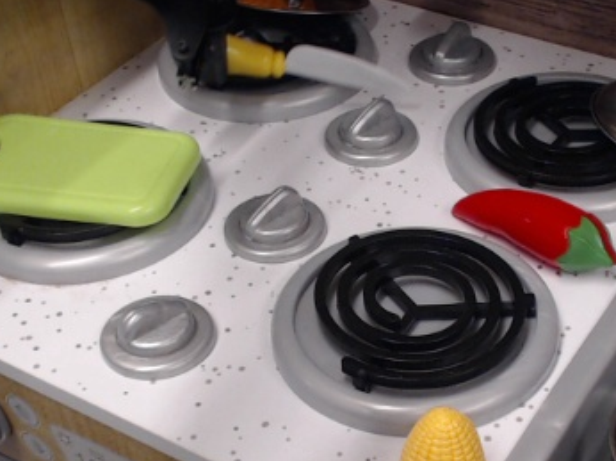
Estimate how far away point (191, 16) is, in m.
0.579
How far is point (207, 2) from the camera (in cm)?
58.1
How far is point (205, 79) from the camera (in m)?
0.634
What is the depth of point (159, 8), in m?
0.580
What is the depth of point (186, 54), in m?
0.569
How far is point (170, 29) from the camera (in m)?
0.575
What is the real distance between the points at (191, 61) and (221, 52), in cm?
2.3
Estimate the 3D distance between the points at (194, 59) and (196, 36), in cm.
1.8
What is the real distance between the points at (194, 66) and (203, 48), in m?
0.014
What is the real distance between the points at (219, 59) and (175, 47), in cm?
3.8
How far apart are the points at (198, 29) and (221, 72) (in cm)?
4.4
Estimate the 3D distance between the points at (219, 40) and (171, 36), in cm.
3.1
